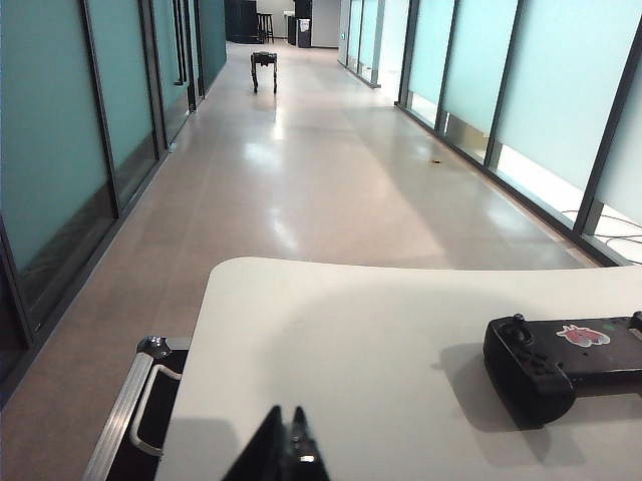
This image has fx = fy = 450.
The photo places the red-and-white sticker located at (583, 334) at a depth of 1.5 ft.
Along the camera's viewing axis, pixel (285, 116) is 15.2 ft out.
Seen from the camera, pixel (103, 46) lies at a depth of 6.8 ft.
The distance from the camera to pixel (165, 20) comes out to 10.8 ft.
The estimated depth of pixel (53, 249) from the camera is 5.3 ft.
